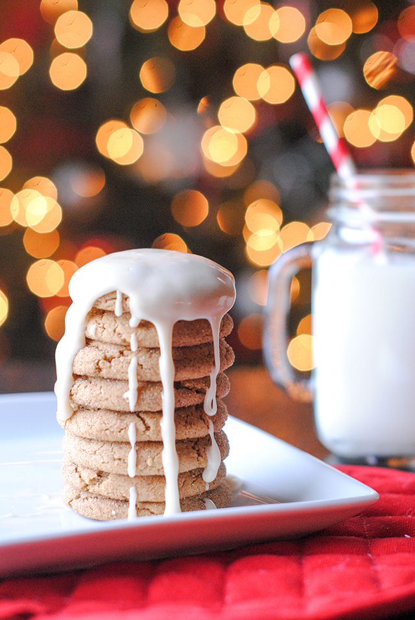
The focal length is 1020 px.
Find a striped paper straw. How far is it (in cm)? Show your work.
Location: (329, 131)
Endpoints: (296, 54), (381, 254)
Size in the image = √((381 - 296)² + (254 - 54)²) = 217 px
Physical size ≈ 10.7 cm
Depth = focal length × physical size / size in the image = 1020 × 10.7 / 217 = 50.3 cm
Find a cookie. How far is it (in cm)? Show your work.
Location: (142, 508)
Endpoints: (68, 505), (230, 501)
Size in the image = √((230 - 68)² + (505 - 501)²) = 162 px
Physical size ≈ 6.4 cm
Depth = focal length × physical size / size in the image = 1020 × 6.4 / 162 = 40.3 cm
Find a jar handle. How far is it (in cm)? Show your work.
Location: (281, 319)
Endpoints: (284, 389), (286, 251)
Size in the image = √((286 - 284)² + (389 - 251)²) = 138 px
Physical size ≈ 7.1 cm
Depth = focal length × physical size / size in the image = 1020 × 7.1 / 138 = 52.5 cm
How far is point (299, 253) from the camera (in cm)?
52.4
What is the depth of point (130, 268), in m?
0.39
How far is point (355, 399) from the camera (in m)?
0.50
